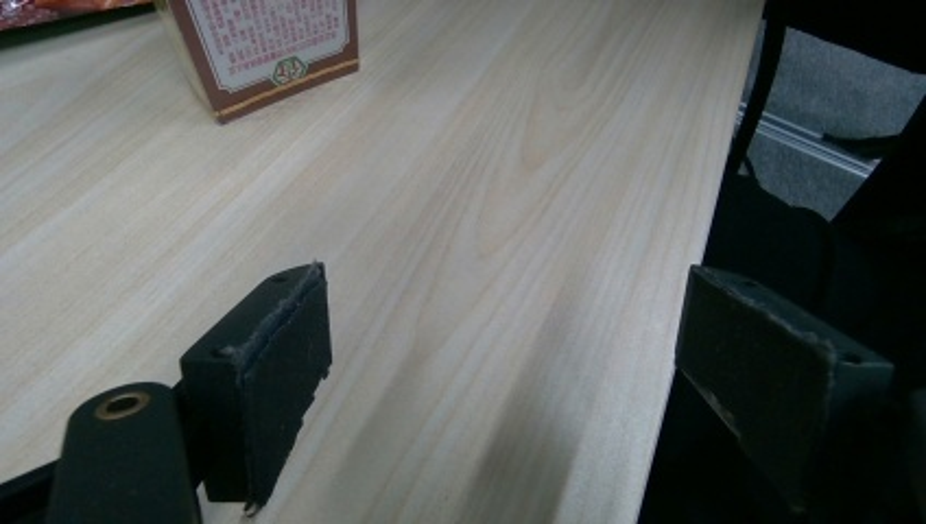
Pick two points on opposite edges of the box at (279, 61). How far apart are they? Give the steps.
Physical size ≈ 6.2 cm
Opposite edges: (186, 61), (359, 61)
Apparent size = 359 - 186 = 173 px
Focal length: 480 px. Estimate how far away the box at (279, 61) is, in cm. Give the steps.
Distance = focal length · physical size / apparent size = 480 · 6.2 / 173 = 17.2 cm
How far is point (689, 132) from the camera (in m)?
0.198
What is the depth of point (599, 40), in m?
0.223
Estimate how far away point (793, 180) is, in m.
1.072
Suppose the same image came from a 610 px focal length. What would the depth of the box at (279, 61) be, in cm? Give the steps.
Distance = focal length · physical size / apparent size = 610 · 6.2 / 173 = 21.9 cm
